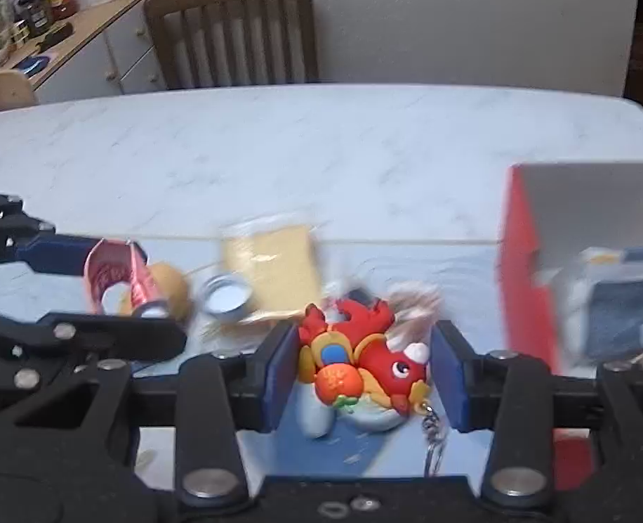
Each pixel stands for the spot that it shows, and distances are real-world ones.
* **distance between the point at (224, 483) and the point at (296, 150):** 54.3 centimetres.
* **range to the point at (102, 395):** 8.2 centimetres.
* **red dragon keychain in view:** True.
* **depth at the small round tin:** 38.8 centimetres.
